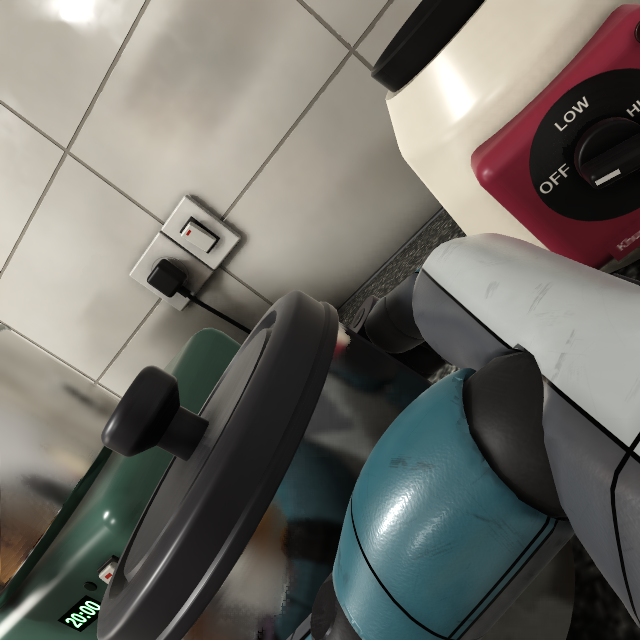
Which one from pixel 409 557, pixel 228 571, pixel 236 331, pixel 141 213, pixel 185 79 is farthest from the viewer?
pixel 236 331

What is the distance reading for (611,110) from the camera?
23.9cm

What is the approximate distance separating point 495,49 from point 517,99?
0.026 meters

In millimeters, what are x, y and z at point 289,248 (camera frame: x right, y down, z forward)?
(-38, -90, 674)

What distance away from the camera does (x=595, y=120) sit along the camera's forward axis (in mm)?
242

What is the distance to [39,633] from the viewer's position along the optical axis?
19.57 inches

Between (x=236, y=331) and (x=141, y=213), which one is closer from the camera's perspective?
(x=141, y=213)

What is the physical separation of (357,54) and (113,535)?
500mm

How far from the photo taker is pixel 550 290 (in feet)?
0.328

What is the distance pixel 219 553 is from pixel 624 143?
230mm

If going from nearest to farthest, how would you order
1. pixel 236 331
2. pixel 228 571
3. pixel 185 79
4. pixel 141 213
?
pixel 228 571 → pixel 185 79 → pixel 141 213 → pixel 236 331

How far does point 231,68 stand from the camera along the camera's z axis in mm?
571

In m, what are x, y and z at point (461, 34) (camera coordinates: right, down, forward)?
(0.069, -0.140, 0.263)

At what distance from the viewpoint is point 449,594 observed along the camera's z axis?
95mm

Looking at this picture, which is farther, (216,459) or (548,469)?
(216,459)

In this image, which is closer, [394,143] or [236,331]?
[394,143]

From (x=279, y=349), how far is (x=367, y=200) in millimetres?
508

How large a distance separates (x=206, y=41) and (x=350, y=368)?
51.7 centimetres

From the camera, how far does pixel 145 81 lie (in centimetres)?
58.8

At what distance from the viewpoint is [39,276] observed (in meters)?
0.737

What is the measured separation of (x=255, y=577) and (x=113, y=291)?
667mm

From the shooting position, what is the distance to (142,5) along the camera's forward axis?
549 millimetres

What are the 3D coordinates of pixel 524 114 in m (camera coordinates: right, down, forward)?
(0.097, -0.097, 0.254)
